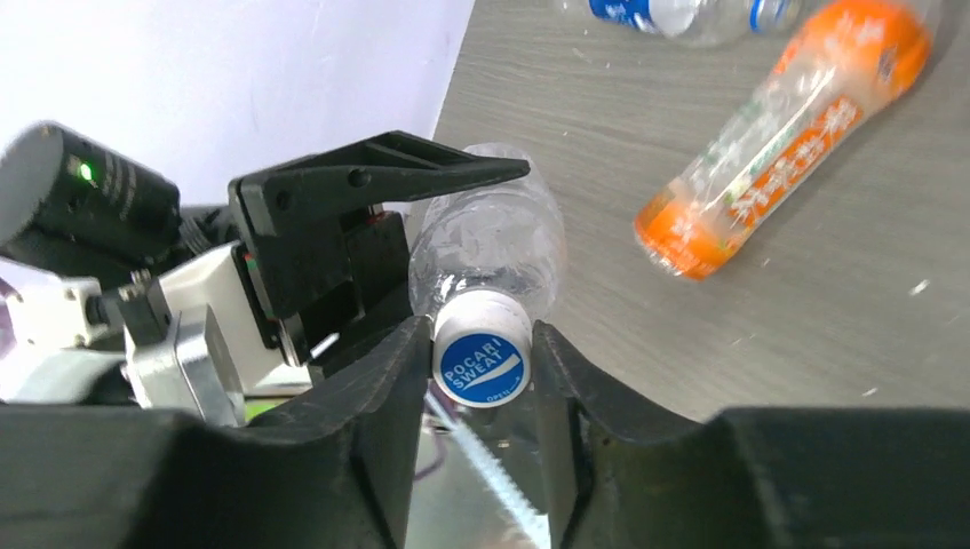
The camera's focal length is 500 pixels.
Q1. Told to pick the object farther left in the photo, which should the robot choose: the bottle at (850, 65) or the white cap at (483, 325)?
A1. the white cap

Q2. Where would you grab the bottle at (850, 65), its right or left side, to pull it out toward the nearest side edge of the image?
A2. right

